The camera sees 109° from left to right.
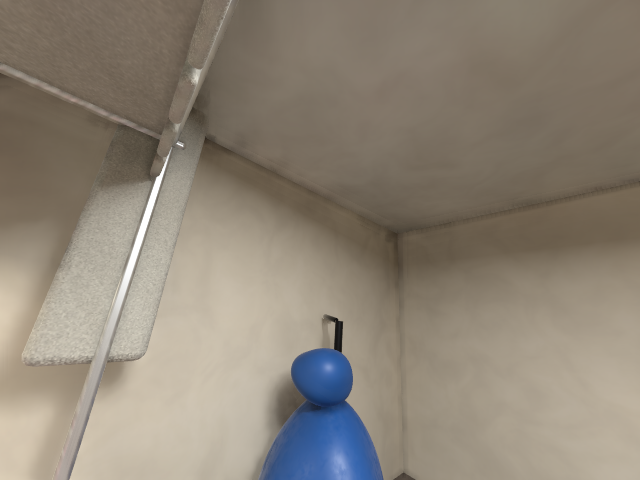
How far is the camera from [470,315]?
227.5 cm

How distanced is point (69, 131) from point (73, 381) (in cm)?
118.8

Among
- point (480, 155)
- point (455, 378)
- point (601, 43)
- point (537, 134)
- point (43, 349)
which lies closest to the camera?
point (43, 349)

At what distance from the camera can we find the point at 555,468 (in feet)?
5.44

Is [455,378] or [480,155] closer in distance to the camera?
[480,155]

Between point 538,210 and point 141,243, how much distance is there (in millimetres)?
2982

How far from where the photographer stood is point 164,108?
3.182 feet

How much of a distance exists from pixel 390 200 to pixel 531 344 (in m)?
1.68

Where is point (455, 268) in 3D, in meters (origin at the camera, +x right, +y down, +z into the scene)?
(1.463, 0.308, 2.484)

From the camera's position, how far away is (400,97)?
1.20 meters

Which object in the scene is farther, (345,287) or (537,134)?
(345,287)

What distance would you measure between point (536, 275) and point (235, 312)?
2483 mm

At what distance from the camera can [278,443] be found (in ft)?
3.99

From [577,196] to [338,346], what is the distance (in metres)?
2.33

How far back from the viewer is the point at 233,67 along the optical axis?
1.12 metres

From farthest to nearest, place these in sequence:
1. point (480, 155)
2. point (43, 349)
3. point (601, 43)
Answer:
point (480, 155) → point (601, 43) → point (43, 349)

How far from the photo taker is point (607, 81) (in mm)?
1047

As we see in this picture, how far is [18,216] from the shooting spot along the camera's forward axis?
3.273ft

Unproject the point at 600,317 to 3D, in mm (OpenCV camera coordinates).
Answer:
(2044, 565, 1677)

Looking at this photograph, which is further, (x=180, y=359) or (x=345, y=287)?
(x=345, y=287)

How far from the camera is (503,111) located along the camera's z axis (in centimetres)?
123.3

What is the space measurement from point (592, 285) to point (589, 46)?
1.70 meters

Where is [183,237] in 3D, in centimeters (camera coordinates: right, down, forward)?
(-83.4, -1.5, 140.6)
